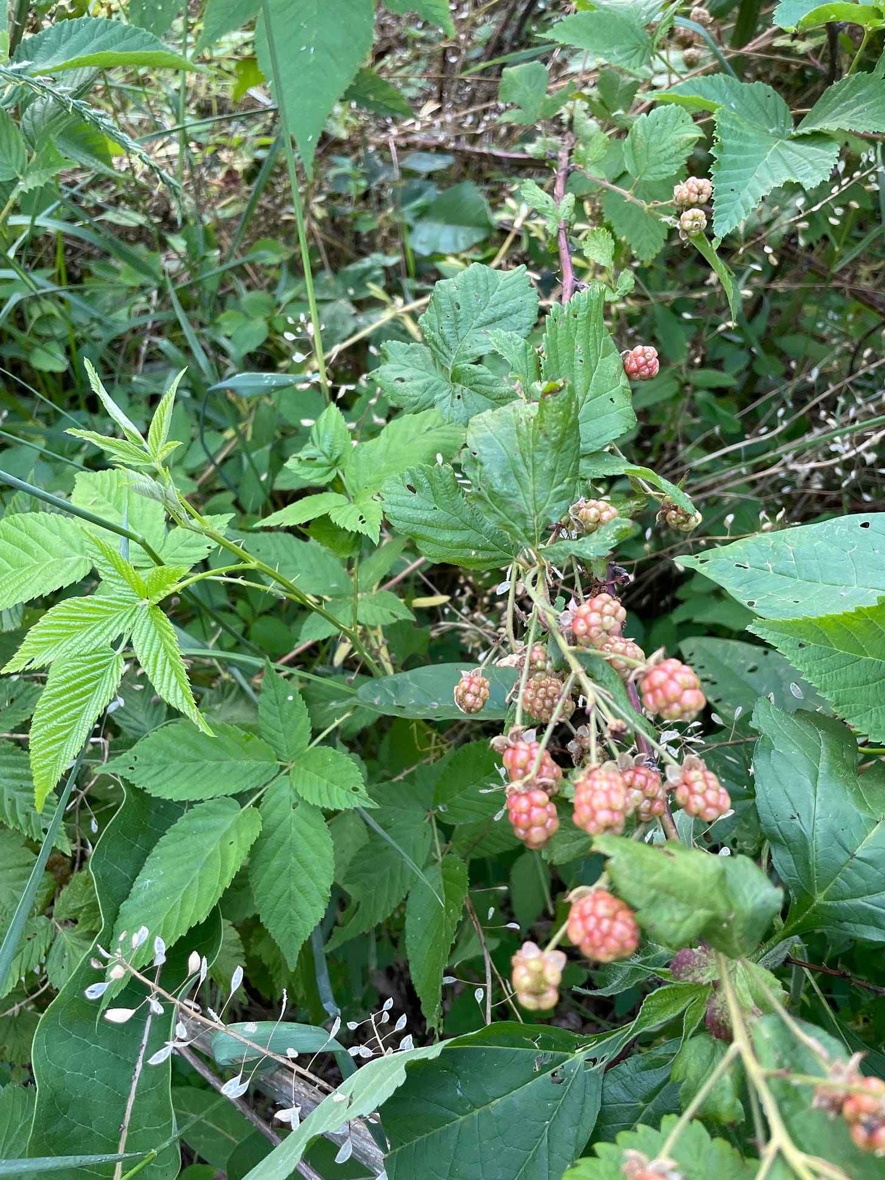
Q1. Judging by the image, how wide do you think the unripe blackberry at <603, 926> is? Use cm.
A1. Something like 1.6 cm.

Q2. Whats the length of the light green young leaf at <292, 869>
Use cm.
A2. Probably 6.6 cm.

Q3. Do you know how wide the light green young leaf at <292, 869> is? Use cm.
A3. Somewhere near 2.8 cm.

Q4. distance from the thorny stem at <563, 223> to the light green young leaf at <292, 869>? Use cm.
A4. About 25.9 cm.

Q5. Quick one: the unripe blackberry at <603, 926> or the light green young leaf at <292, 869>, which is farther out from the camera?
A5. The light green young leaf, I'd say.

Q6. Based on this photo, what's the distance between the serrated green leaf at <692, 895> and the unripe blackberry at <603, 926>? Use cm.
A6. I get 2.1 cm.

